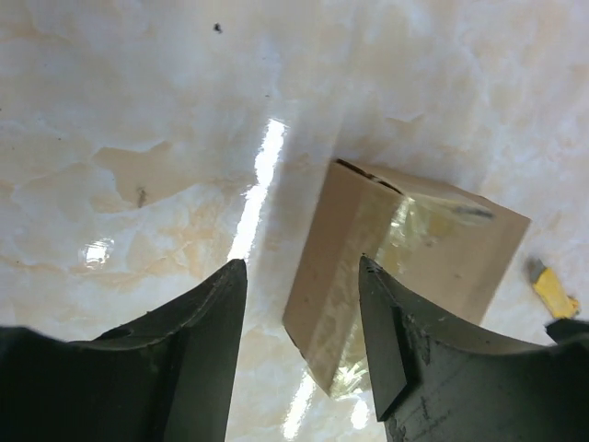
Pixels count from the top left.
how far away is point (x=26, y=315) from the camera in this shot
~16.4 centimetres

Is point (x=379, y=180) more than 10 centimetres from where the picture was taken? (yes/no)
Yes

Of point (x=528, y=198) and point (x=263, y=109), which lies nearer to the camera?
Point (x=263, y=109)

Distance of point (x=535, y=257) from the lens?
~33.9 centimetres

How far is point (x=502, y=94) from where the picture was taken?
~24.1 centimetres

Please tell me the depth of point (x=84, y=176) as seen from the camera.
~15.3 centimetres

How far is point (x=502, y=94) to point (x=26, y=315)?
~30.3 centimetres

